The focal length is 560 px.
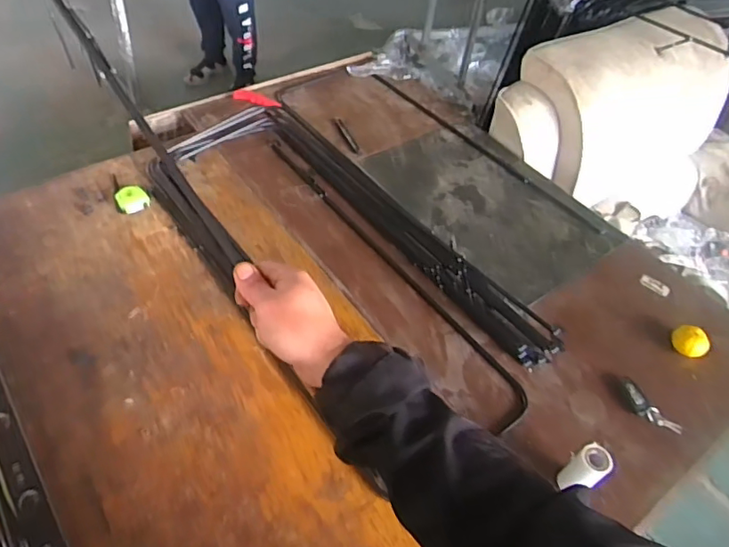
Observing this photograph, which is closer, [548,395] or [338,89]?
[548,395]

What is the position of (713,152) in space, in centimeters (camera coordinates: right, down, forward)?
(123.2, -42.6, 198.7)

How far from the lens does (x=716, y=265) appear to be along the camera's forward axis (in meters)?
1.878

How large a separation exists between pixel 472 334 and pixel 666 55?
3.862 ft

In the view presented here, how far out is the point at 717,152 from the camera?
1.994 meters

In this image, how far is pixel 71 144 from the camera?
2.353 m

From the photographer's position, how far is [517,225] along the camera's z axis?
1311 mm

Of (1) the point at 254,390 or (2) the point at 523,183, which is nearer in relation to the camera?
(1) the point at 254,390

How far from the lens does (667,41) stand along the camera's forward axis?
163.6 centimetres

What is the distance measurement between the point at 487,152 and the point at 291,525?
1.031m

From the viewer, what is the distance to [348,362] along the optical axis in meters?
0.481

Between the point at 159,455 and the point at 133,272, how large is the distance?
1.285 feet

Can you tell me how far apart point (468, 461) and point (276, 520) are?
1.637 ft

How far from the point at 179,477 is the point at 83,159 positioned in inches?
71.19

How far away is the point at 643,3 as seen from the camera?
6.239ft

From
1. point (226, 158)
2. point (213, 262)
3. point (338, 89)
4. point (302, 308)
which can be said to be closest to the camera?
point (302, 308)

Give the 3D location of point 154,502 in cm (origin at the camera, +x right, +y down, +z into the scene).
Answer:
(-31.5, 34.4, 82.8)

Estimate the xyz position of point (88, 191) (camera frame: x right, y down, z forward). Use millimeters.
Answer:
(-604, -180, 1204)

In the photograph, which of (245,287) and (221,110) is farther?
(221,110)

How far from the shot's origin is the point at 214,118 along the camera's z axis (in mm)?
1445

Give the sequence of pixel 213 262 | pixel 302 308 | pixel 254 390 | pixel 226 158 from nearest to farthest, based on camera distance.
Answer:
pixel 302 308 → pixel 254 390 → pixel 213 262 → pixel 226 158

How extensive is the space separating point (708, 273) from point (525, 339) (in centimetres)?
118.8

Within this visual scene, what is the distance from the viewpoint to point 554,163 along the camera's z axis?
61.66 inches
